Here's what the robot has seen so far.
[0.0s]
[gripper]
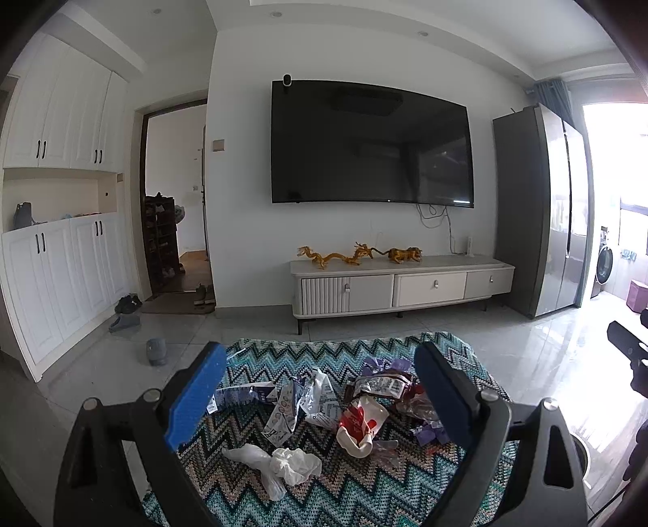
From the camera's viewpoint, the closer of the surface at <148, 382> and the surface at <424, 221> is the surface at <148, 382>.
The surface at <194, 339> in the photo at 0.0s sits 1.44 metres from the camera.
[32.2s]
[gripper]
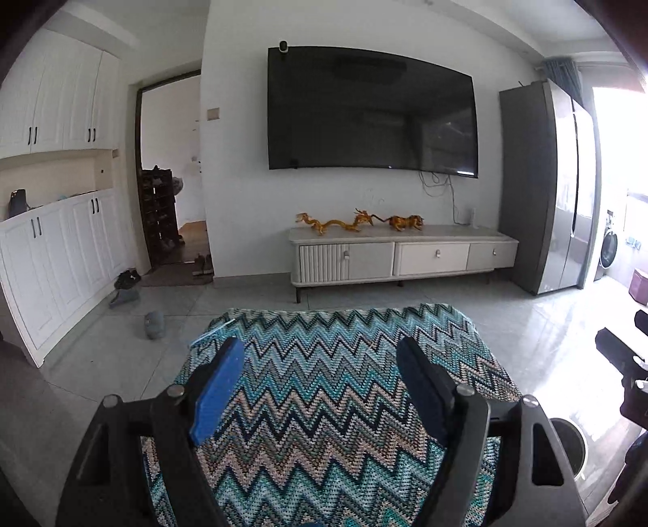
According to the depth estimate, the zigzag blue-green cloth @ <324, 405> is 0.33 metres from the camera.
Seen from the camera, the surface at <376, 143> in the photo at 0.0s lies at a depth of 1.51 metres.
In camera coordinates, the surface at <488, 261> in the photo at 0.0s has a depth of 1.73 metres.
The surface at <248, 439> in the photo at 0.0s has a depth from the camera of 0.31 metres.
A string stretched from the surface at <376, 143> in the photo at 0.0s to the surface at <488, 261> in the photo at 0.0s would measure 1.30 metres.
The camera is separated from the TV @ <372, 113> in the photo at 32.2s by 1.36 metres.
